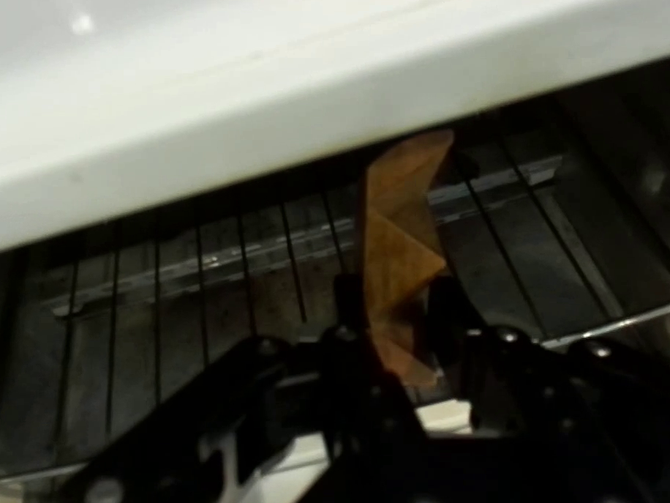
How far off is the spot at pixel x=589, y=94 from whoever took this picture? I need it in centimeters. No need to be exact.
Roughly 21 centimeters from the viewpoint.
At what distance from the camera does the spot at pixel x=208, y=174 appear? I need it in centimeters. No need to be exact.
The camera is 8 centimeters from the spot at pixel x=208, y=174.
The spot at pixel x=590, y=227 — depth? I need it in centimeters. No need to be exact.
Close to 21 centimeters.
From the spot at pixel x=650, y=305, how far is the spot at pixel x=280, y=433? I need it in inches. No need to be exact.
Approximately 5 inches.
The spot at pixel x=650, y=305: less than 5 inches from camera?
No.
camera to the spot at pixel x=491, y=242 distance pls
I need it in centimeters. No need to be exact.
I'd say 22 centimeters.
